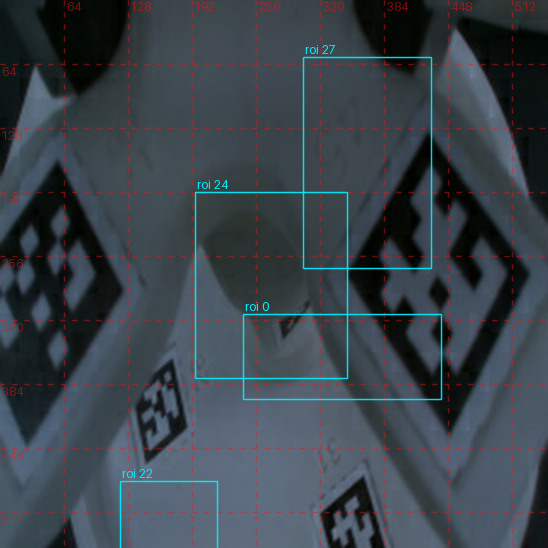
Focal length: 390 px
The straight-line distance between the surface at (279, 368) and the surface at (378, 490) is 4.9 cm.
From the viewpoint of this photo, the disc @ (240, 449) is 16.7 cm away.
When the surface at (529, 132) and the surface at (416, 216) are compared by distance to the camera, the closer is the surface at (416, 216).
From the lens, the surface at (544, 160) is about 17.5 cm away.
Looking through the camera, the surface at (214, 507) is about 16.4 cm away.
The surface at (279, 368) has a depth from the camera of 17.1 cm.
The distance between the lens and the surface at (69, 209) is 6.5 cm.
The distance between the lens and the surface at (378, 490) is 15.6 cm.
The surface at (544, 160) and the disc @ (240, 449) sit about 15.5 cm from each other.
